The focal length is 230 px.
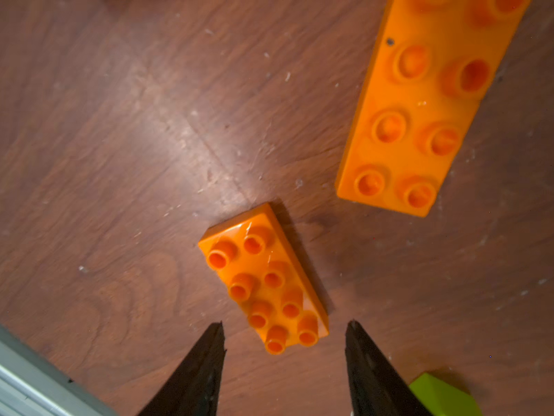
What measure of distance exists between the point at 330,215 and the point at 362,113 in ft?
0.12

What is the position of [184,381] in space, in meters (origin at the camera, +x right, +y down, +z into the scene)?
(-0.026, 0.046, 0.068)

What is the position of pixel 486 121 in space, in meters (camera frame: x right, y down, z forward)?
(0.068, -0.026, 0.072)

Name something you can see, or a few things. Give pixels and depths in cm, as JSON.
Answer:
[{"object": "orange brick", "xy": [262, 277], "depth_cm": 9.2}]

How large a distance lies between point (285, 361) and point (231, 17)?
14.9 centimetres

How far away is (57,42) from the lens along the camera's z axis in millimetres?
80

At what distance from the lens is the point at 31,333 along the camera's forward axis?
152 millimetres

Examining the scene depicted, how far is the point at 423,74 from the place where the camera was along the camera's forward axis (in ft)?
0.19

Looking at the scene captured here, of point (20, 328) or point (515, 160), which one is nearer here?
point (515, 160)

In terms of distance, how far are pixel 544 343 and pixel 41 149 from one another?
234 mm

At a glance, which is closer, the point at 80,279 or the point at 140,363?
the point at 80,279

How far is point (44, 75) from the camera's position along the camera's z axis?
85 mm

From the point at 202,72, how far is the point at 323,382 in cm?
15.7

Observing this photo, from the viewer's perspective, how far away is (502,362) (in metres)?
0.11

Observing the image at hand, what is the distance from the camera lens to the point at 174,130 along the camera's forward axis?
0.09 metres

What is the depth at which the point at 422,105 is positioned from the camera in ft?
0.21

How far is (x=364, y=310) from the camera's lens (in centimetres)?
11.0

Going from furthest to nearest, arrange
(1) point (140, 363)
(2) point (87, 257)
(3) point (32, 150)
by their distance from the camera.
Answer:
(1) point (140, 363), (2) point (87, 257), (3) point (32, 150)
